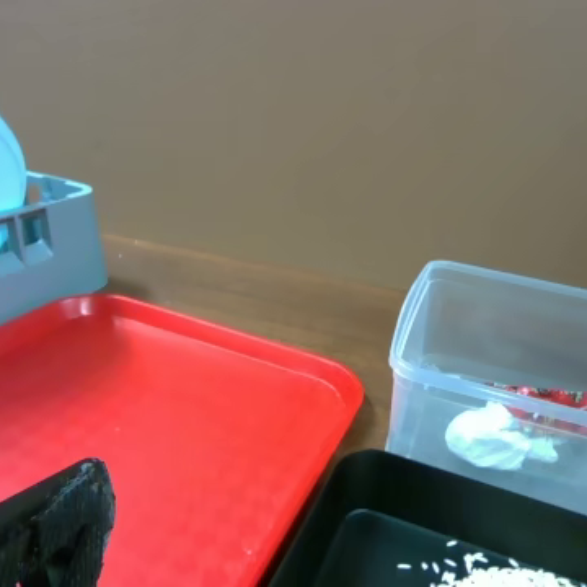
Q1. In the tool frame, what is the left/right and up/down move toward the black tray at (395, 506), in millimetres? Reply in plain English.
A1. The in-plane displacement from the gripper axis to the black tray at (395, 506) amounts to 16 millimetres to the right and 182 millimetres down.

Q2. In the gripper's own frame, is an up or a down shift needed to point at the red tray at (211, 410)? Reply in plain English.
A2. In the gripper frame, the vertical direction toward the red tray at (211, 410) is down.

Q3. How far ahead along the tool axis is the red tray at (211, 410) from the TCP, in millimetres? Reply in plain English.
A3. The along-axis distance from the fingertips to the red tray at (211, 410) works out to 247 millimetres.

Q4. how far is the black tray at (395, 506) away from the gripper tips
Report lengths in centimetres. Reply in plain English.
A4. Right now, the black tray at (395, 506) is 24.8 centimetres from the gripper tips.

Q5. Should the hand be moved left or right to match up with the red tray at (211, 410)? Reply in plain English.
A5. Compared with the jaws, the red tray at (211, 410) is off to the left.

